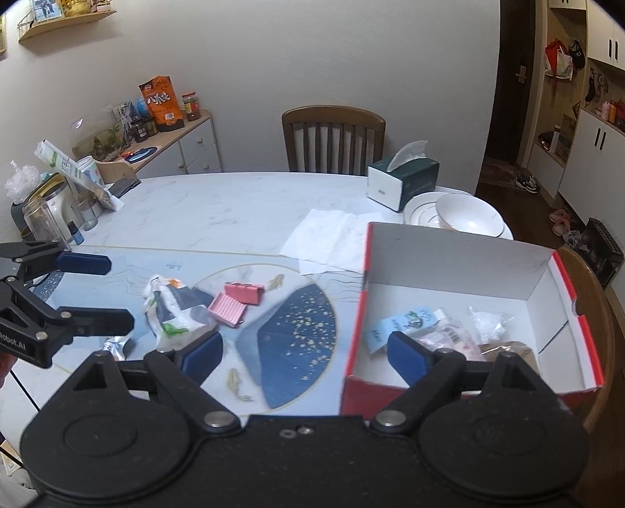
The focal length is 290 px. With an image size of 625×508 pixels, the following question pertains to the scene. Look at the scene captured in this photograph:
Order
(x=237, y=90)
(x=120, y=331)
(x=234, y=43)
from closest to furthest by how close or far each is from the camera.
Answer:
(x=120, y=331), (x=234, y=43), (x=237, y=90)

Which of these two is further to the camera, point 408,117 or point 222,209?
point 408,117

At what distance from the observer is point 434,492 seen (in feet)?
0.107

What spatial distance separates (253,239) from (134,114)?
109.2cm

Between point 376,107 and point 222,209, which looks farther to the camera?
point 376,107

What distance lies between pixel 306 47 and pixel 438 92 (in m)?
0.574

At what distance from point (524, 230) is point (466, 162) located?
995mm

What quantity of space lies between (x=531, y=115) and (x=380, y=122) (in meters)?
2.324

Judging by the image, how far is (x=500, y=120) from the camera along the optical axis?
7.016 feet

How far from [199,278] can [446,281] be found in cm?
38.2

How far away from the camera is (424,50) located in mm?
854

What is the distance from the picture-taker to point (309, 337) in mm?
365

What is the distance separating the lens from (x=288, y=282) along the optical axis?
435 millimetres

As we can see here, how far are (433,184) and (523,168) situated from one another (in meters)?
2.698

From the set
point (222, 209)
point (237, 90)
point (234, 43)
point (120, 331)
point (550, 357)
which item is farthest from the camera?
point (237, 90)

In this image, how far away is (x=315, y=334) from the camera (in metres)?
0.368

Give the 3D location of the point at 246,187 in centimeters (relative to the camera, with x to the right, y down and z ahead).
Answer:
(-14.1, -18.6, 65.7)

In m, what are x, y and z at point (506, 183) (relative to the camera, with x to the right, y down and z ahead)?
(1.832, -0.773, 2.135)

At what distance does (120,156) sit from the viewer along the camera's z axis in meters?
0.900

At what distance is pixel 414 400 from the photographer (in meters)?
0.061

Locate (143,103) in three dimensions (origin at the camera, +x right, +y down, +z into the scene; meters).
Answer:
(-0.747, -0.748, 1.023)

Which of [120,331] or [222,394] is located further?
[222,394]

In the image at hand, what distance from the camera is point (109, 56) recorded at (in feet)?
2.609
